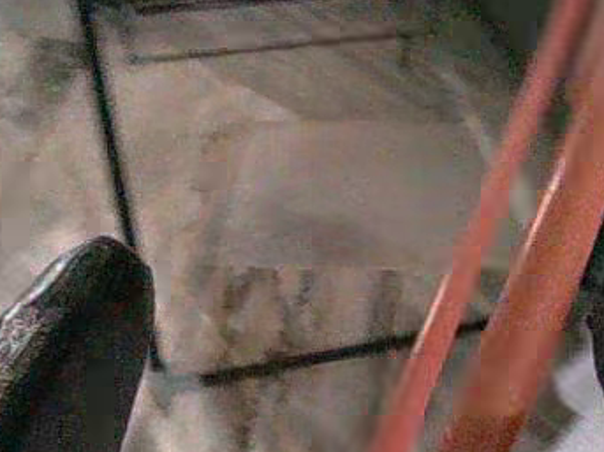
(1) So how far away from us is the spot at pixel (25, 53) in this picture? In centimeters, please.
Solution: 119.0 cm.
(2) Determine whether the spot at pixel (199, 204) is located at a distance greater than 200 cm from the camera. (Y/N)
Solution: N.
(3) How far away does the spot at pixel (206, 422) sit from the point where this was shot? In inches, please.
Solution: 31.9 in.
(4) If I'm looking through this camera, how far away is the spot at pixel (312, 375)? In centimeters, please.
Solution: 85.5 cm.
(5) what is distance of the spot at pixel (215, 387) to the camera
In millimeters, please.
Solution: 837 mm.
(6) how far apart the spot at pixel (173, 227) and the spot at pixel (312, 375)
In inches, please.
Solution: 11.3 in.
